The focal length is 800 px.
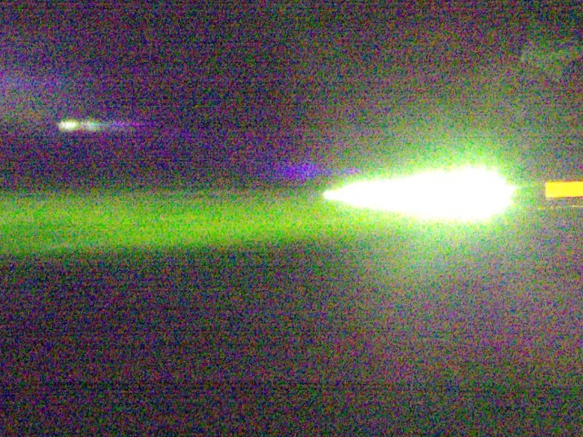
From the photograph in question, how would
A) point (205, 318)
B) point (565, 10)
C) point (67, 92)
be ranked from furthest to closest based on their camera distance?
1. point (565, 10)
2. point (67, 92)
3. point (205, 318)

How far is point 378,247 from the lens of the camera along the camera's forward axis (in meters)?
4.09

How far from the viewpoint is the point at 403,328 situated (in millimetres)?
3709

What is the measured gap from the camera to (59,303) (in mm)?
3071

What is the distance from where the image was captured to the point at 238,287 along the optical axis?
360 cm

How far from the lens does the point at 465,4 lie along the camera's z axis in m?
45.0

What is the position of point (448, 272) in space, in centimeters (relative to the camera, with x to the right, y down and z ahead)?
(79, 26, 421)

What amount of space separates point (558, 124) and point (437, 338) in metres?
37.8

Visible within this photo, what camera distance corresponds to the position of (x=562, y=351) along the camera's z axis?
4.33 m

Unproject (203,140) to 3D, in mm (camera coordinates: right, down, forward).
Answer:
(-3153, -2676, 28423)

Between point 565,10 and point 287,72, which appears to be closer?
point 287,72

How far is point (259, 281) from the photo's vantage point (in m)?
3.70

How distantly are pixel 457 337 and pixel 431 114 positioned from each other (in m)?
32.2

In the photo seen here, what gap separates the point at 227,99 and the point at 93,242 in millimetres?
26119

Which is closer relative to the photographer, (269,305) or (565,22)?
(269,305)

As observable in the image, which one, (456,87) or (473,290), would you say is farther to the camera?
(456,87)

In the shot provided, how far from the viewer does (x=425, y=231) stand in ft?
15.7

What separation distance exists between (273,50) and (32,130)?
32.7 ft

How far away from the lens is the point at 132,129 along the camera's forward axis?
2592 cm

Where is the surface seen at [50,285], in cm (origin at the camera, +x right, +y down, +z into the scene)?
(-95, 25, 312)

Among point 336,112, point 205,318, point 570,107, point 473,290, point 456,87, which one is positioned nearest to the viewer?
point 205,318

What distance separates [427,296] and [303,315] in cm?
70

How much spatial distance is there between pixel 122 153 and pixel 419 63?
17.1 m
